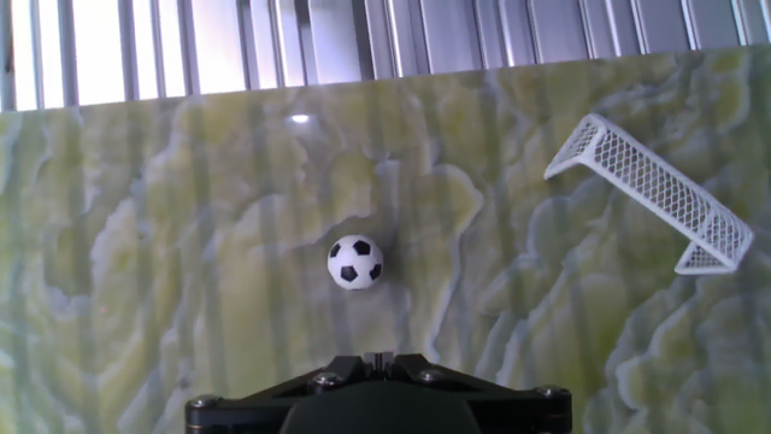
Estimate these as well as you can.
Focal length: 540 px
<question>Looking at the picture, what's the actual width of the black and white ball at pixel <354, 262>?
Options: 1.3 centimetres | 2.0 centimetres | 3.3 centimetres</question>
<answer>3.3 centimetres</answer>
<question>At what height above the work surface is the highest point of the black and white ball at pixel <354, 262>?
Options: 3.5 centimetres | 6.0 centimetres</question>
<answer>3.5 centimetres</answer>
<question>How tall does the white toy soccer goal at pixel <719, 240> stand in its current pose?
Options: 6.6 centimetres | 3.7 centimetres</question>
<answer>6.6 centimetres</answer>
